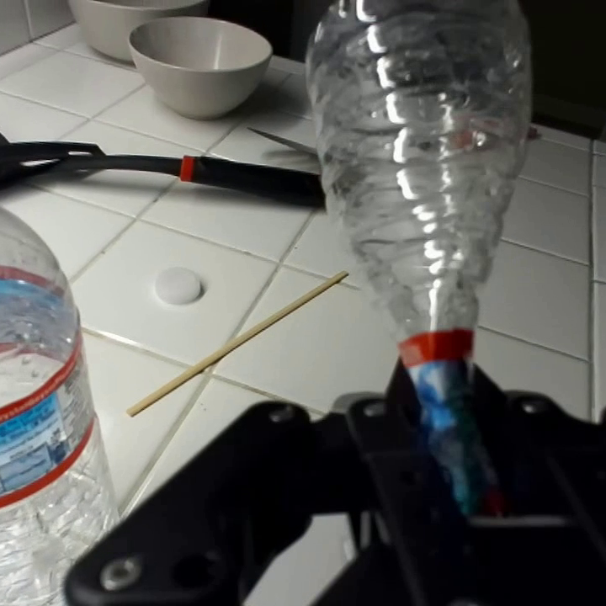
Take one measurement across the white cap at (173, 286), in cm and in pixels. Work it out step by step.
Actual span ≈ 3.3 cm
Opposite edges: (154, 286), (204, 286)
Span in pixels = 204 − 154 = 50 px
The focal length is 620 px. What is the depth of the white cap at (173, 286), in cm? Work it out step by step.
Distance from the camera = focal length × actual span / span in pixels = 620 × 3.3 / 50 = 40.9 cm
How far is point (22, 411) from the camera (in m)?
0.164
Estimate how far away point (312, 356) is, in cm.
38.1
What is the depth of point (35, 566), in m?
0.210
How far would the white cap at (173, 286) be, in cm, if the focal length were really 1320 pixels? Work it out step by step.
Distance from the camera = focal length × actual span / span in pixels = 1320 × 3.3 / 50 = 87.1 cm
